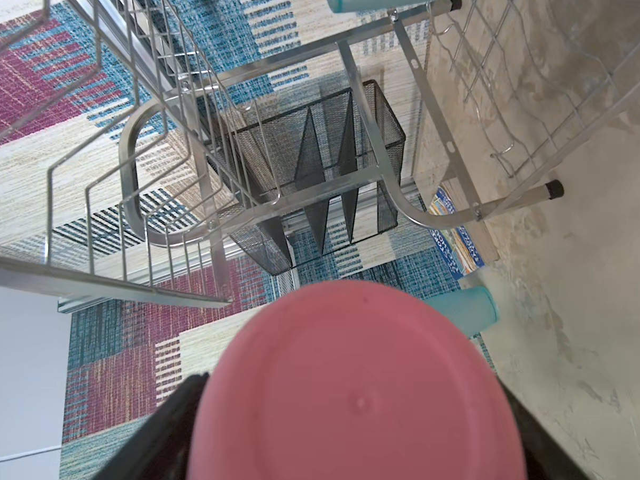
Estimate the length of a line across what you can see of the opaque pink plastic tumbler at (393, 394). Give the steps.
Actual size ≈ 5.6 cm
Opposite edges: (203, 394), (503, 394)
Size in the image = 503 − 203 = 300 px
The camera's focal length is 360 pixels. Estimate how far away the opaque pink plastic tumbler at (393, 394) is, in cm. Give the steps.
Depth = focal length × actual size / size in the image = 360 × 5.6 / 300 = 6.7 cm
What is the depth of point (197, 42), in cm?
46.3
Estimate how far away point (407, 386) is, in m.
0.07
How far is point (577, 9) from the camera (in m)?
0.26
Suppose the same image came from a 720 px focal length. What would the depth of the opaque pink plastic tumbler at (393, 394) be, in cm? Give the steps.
Depth = focal length × actual size / size in the image = 720 × 5.6 / 300 = 13.4 cm
